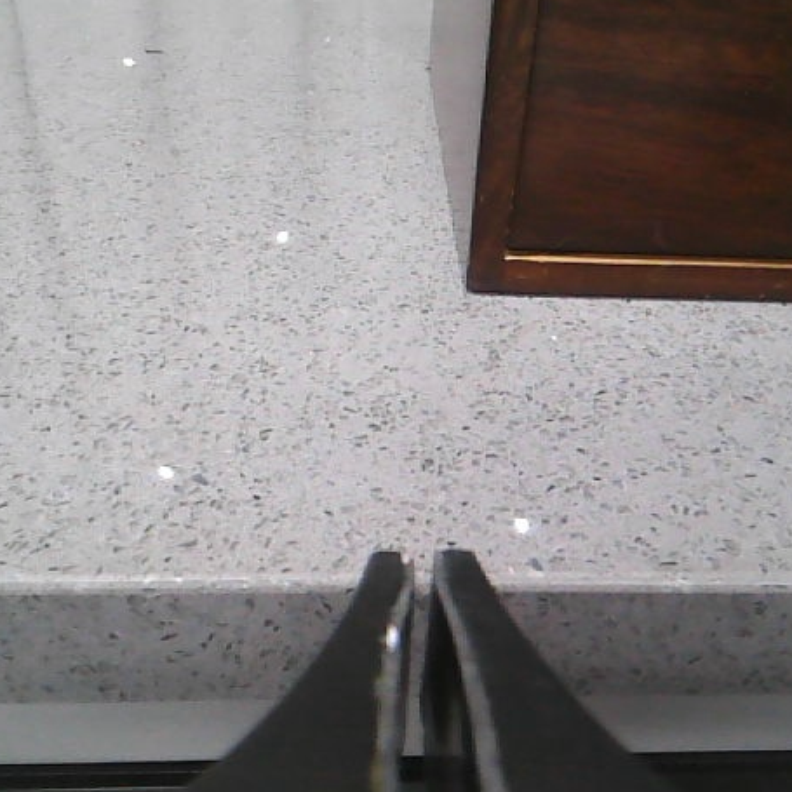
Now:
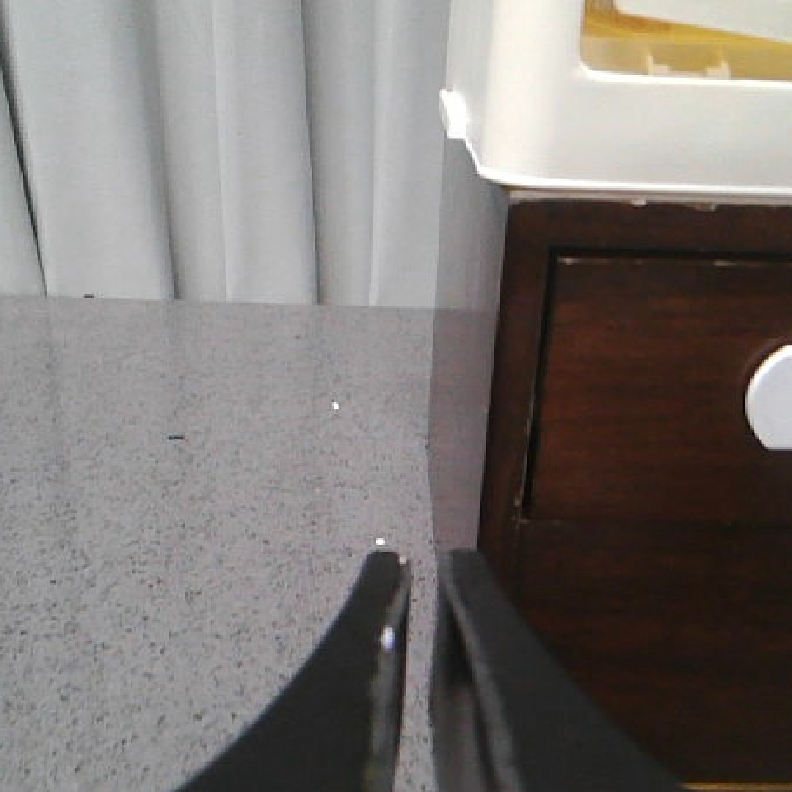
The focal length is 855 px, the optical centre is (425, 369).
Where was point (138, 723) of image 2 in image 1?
[125, 228]
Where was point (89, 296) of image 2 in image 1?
out of view
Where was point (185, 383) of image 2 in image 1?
[162, 17]
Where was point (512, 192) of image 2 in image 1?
out of view
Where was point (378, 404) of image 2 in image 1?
[374, 39]
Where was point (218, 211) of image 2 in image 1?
out of view
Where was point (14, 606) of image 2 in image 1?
out of view
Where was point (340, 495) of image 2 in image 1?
[335, 95]
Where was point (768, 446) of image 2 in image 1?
out of view
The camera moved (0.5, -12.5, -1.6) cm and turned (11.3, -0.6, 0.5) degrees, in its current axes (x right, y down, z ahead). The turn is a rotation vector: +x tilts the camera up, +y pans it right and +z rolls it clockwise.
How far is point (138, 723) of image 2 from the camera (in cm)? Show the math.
Match in image 1: (125, 228)
Lens distortion: small
Without the rotation = (125, 228) rotated by (-11.3, 0.6, -0.5) degrees = (138, 401)
Disparity in y = 401 - 723 = -322 px
Pixels from centre = 401 - 369 = 32 px
Depth = (focal length * move down - pixels from centre * move ahead) / disparity = (855 * (-12.5) - 32 * (-1.6)) / (-322) = (-10687.5 - (-51.2)) / (-322) = -10636.3 / (-322) = 33.0 cm
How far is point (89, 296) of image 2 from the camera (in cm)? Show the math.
Match in image 1: out of view, so can't triangulate
Depth ≈ 79.0 cm
